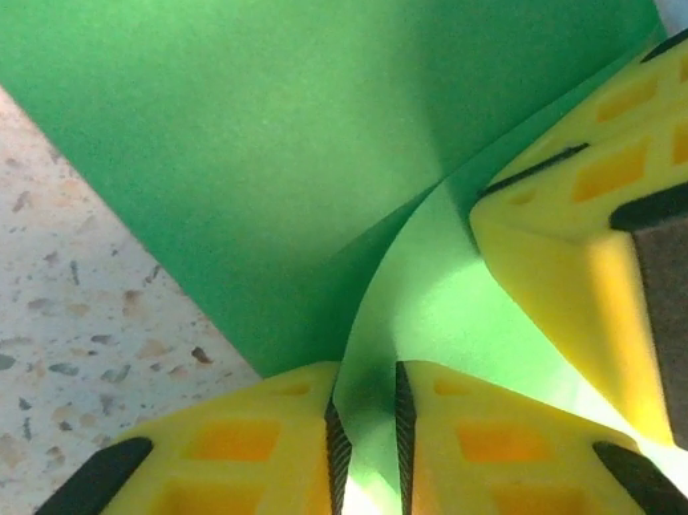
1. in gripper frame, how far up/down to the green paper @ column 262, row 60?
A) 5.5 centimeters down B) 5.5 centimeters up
B
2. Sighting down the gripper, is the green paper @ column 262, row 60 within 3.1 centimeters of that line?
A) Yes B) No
B
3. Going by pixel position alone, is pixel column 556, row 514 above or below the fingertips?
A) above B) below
B
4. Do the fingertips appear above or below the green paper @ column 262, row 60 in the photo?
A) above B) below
B
